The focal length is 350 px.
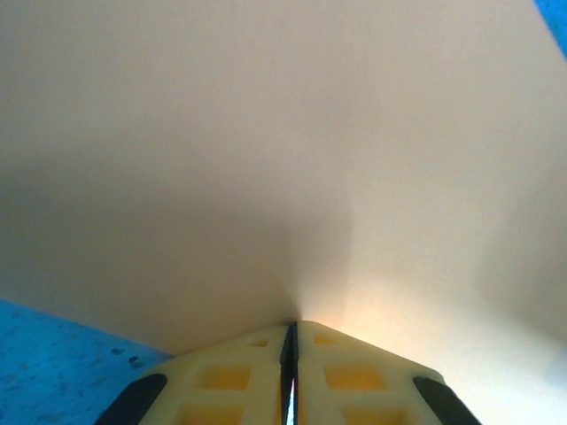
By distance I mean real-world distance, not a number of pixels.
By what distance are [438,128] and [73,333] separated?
9.7 cm

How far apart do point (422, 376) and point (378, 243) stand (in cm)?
4.0

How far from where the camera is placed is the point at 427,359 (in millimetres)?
123

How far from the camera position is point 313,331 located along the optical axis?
0.266 feet

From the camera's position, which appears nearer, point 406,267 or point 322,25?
point 322,25

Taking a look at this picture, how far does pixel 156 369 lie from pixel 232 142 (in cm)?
4.6

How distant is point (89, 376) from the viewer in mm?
65

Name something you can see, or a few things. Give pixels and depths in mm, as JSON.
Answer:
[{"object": "sheet", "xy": [283, 159], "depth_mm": 71}]

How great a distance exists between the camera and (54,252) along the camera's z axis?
5.4 centimetres

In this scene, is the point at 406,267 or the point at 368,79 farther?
the point at 406,267

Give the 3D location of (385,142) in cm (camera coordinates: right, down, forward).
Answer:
(2.5, -1.7, 8.5)

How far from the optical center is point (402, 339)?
0.11m

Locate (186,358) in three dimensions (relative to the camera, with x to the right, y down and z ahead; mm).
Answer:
(-20, 30, 70)

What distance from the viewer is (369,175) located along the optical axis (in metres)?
0.09

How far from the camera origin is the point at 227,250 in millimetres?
71

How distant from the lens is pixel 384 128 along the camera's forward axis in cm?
8.3

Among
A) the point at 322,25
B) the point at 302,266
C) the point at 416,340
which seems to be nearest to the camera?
the point at 322,25

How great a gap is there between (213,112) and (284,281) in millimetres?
43
